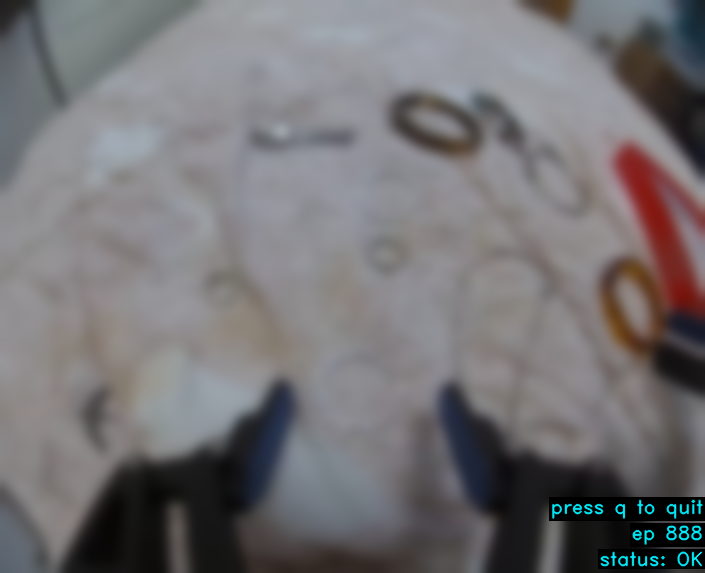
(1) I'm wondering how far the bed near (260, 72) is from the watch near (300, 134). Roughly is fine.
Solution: Approx. 12 centimetres.
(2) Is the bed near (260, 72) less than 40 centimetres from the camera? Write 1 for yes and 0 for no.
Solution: 1
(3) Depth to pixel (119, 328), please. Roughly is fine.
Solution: Approx. 13 centimetres.
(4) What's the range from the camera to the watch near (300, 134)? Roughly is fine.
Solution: Approx. 20 centimetres.
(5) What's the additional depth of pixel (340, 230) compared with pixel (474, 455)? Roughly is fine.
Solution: Approx. 10 centimetres.
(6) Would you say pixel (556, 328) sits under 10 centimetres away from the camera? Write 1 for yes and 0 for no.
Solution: 0
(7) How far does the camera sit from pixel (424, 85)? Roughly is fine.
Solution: Approx. 25 centimetres.
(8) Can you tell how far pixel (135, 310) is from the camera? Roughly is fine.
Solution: Approx. 14 centimetres.
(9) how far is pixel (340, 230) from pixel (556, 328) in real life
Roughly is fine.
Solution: Approx. 14 centimetres.
